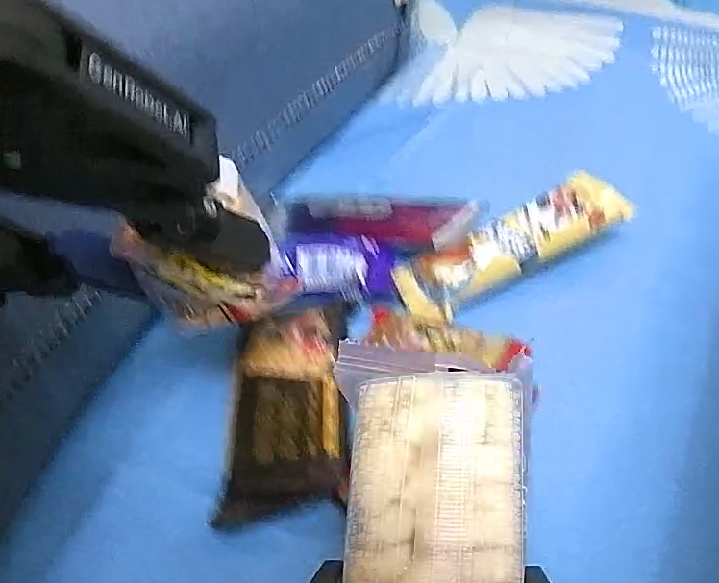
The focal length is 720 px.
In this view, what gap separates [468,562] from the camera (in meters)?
0.122

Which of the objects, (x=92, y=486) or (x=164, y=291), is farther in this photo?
(x=92, y=486)

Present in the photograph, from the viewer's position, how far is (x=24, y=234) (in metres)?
0.212

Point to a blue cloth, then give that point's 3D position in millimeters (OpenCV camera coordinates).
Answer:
(682, 365), at (137, 29, 284)

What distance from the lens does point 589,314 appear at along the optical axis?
0.316 m

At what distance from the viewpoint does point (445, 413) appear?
143 mm

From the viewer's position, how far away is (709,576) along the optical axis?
20.8 centimetres

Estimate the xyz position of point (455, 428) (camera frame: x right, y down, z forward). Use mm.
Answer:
(19, 27, 141)

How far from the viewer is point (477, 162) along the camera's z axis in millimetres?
432

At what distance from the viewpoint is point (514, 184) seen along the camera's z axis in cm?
40.7

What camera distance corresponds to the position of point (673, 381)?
0.278m

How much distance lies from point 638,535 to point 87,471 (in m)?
0.227

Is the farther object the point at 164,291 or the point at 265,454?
the point at 265,454

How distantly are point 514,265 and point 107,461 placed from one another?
0.658ft

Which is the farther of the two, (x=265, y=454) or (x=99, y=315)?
(x=99, y=315)

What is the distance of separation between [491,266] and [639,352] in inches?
2.98

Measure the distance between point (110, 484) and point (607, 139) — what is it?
35.3 centimetres

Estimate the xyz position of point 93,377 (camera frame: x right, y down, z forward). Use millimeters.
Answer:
(-129, 38, 329)
